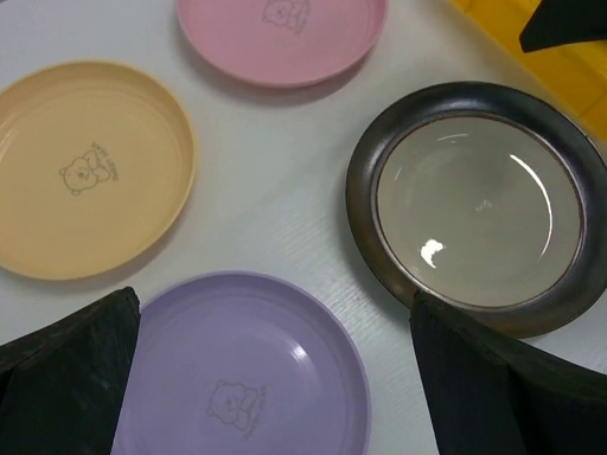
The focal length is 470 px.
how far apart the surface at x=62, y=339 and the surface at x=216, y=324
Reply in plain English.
The distance of the surface at x=62, y=339 from the surface at x=216, y=324 is about 26.2 cm.
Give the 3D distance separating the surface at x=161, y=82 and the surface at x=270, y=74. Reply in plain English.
The actual distance between the surface at x=161, y=82 and the surface at x=270, y=74 is close to 9.8 cm.
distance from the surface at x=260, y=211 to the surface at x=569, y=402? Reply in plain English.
The segment joining the surface at x=260, y=211 and the surface at x=569, y=402 has a length of 33.9 cm.
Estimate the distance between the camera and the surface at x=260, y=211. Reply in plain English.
Along the camera's viewing axis, the surface at x=260, y=211 is 39.2 cm out.
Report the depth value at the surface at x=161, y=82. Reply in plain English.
Relative to the camera, the surface at x=161, y=82 sits at a depth of 40.3 cm.
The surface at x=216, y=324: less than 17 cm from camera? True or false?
False.
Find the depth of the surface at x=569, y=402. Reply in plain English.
Along the camera's viewing axis, the surface at x=569, y=402 is 6.4 cm out.
